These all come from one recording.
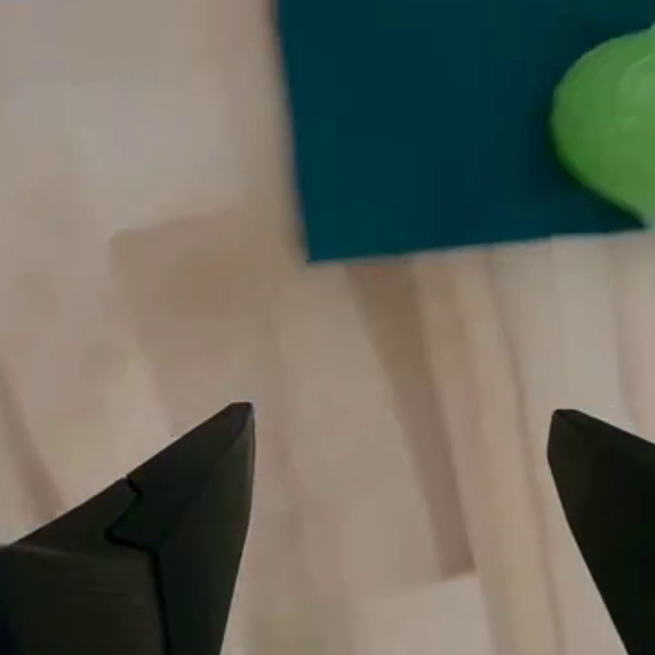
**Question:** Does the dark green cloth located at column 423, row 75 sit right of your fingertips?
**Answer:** yes

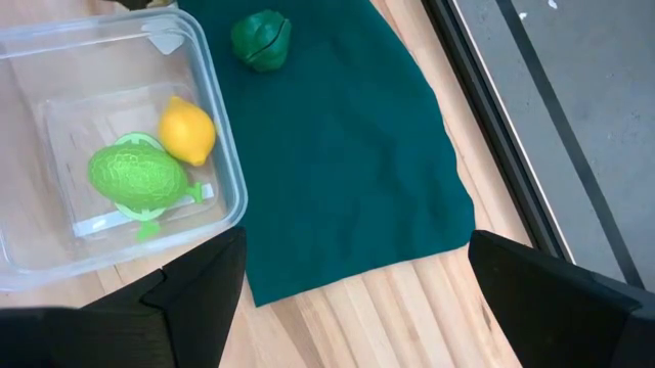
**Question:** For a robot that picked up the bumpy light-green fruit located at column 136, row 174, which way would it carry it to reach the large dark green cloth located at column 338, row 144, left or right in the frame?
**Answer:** right

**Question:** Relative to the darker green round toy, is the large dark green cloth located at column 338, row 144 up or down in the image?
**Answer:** down

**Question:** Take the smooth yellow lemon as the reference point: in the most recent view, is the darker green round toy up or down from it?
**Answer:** up

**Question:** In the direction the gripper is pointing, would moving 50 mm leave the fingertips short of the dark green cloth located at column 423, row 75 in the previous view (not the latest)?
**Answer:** yes

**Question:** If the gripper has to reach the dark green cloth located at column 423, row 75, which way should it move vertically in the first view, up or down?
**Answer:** up

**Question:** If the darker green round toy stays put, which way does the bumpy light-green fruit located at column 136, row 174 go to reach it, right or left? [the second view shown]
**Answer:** right

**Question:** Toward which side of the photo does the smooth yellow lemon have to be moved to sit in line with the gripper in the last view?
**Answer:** right

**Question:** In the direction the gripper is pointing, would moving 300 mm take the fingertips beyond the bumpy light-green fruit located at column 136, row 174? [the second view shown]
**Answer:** yes

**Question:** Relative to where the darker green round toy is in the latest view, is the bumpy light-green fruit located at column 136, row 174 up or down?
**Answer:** down

